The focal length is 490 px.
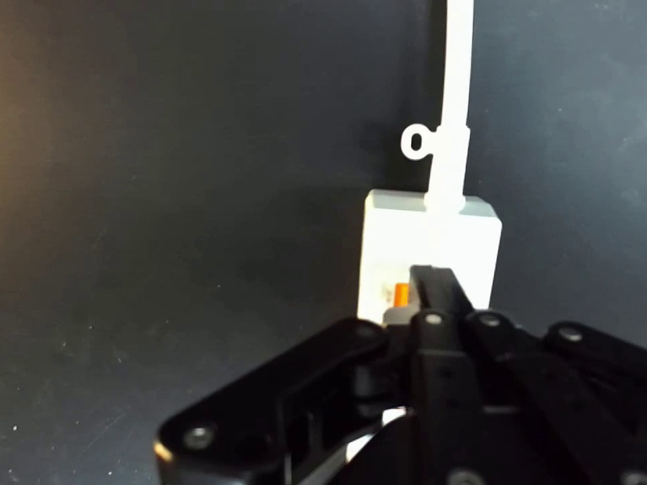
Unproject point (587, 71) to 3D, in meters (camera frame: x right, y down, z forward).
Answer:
(0.105, -0.069, 0.194)

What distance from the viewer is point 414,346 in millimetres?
113

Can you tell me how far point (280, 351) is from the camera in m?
0.248

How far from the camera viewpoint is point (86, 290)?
0.247m

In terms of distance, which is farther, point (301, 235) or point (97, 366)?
point (97, 366)

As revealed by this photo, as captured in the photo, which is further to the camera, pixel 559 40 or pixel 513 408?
pixel 559 40

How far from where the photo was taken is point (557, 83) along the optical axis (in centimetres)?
19.6

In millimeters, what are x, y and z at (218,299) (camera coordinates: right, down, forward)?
(-51, 28, 242)

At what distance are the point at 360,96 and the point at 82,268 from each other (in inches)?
6.12

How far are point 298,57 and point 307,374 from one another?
14.3 cm

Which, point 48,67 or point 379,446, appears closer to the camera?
point 379,446

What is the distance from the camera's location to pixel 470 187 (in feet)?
0.696

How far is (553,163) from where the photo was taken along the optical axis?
0.675ft

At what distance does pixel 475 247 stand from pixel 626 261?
0.257ft

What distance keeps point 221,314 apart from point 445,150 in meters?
0.132

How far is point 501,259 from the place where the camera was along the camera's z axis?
0.727 ft

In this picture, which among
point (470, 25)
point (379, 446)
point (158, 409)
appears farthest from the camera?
point (158, 409)

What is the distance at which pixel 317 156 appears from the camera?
0.705 ft

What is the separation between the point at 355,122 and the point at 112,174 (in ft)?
0.366

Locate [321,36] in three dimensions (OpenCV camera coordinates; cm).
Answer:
(-0.1, -8.3, 19.9)

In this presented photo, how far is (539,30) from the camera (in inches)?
7.52

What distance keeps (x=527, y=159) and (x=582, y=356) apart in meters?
0.117

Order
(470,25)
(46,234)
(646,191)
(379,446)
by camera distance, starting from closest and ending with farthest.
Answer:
1. (379,446)
2. (470,25)
3. (646,191)
4. (46,234)
